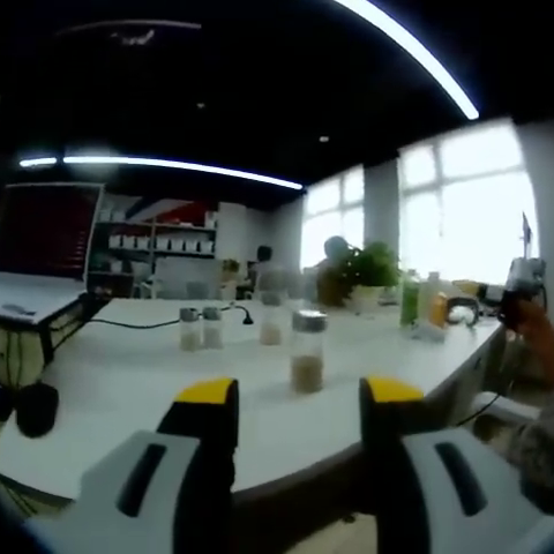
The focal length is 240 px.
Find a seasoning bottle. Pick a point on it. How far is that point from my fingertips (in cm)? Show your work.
Where the fingertips would meet: at (295, 366), depth ≈ 12.4 cm
Seasoning bottle: at (308, 322), depth ≈ 34.1 cm
Forward = object depth - fingertip depth = 34.1 - 12.4 = 21.7 cm
Right of the fingertips ≈ 1.5 cm
Down from the fingertips ≈ 2.0 cm
Total distance = √(forward² + right² + down²) = √(21.7² + 1.5² + 2.0²) = 21.8 cm
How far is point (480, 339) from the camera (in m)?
0.579
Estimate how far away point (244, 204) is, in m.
5.538
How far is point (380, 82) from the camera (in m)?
1.857
